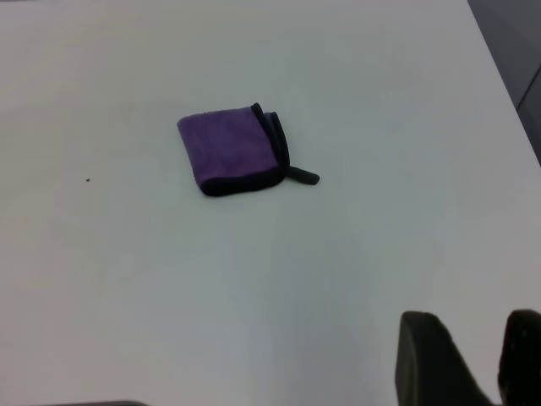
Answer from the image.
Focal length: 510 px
the rag at pixel (x=231, y=151) vs the spot at (x=236, y=49) nearer = the rag at pixel (x=231, y=151)
proximity winner the spot at (x=220, y=288) vs the spot at (x=328, y=50) = the spot at (x=220, y=288)
the spot at (x=520, y=96) depth = 99.5 cm
distance from camera to the spot at (x=177, y=48) = 69.9 cm
farther target (the spot at (x=213, y=68), the spot at (x=332, y=350)) = the spot at (x=213, y=68)
distance the spot at (x=177, y=48) to the rag at pixel (x=231, y=151) = 20.4 cm
